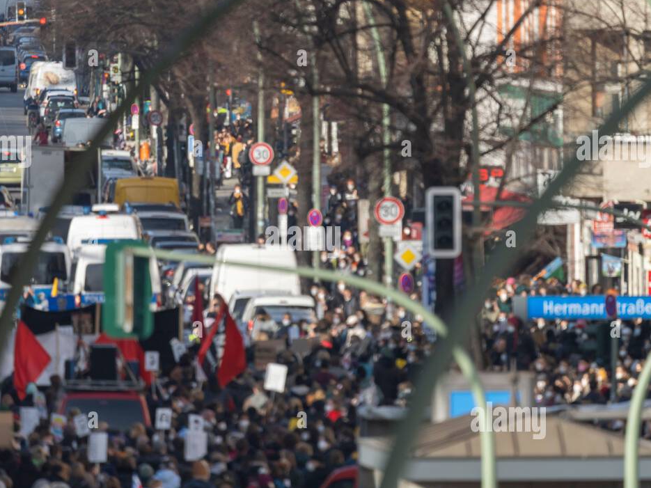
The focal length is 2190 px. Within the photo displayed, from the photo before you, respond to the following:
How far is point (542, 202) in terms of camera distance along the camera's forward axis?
914 centimetres

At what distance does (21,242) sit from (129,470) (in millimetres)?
17792

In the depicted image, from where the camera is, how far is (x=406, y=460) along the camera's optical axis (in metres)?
8.49

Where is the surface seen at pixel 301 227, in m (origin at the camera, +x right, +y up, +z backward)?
(-0.45, 0.30, -40.63)

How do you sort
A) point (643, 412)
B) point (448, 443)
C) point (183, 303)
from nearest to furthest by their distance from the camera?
point (448, 443), point (643, 412), point (183, 303)

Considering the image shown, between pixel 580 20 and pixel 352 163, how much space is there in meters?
4.56

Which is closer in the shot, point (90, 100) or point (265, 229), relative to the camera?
point (265, 229)

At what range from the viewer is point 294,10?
34.1 m

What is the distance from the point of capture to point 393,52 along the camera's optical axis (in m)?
33.6

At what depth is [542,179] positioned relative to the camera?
40.9 m

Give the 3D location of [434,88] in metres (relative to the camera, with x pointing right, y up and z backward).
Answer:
(1.67, 2.38, -33.65)

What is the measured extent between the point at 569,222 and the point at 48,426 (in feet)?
70.7

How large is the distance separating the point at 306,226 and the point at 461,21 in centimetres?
762

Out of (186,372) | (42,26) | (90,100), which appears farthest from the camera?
(90,100)

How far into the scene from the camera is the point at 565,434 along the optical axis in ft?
46.8

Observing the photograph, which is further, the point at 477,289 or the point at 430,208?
the point at 430,208

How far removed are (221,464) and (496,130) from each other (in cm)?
1728

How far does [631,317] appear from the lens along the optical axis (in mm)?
25952

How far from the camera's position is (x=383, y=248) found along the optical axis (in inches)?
1742

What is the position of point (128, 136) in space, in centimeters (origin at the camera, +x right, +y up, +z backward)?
(-678, 369, -7530)

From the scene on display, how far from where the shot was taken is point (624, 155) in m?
43.0

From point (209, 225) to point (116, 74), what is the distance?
1489cm

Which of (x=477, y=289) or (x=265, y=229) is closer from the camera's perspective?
(x=477, y=289)
